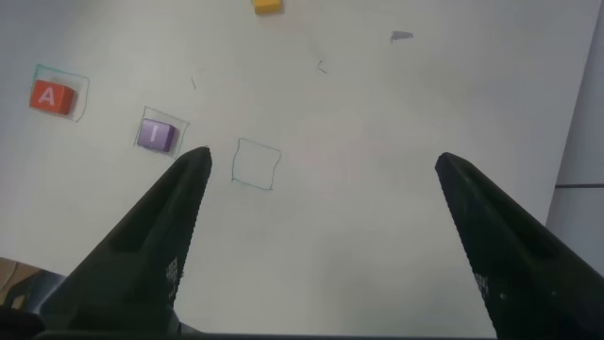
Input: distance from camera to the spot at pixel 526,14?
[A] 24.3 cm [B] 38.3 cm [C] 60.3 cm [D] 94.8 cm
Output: B
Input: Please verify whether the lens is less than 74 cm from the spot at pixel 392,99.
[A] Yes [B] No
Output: A
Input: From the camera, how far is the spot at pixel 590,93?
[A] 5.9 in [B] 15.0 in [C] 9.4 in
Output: B
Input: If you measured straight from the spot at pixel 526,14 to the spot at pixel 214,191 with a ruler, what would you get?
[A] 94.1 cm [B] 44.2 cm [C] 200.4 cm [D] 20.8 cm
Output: B
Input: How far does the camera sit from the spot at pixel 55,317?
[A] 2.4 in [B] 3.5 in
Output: A
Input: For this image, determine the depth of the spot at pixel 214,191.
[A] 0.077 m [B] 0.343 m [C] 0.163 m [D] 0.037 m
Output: B
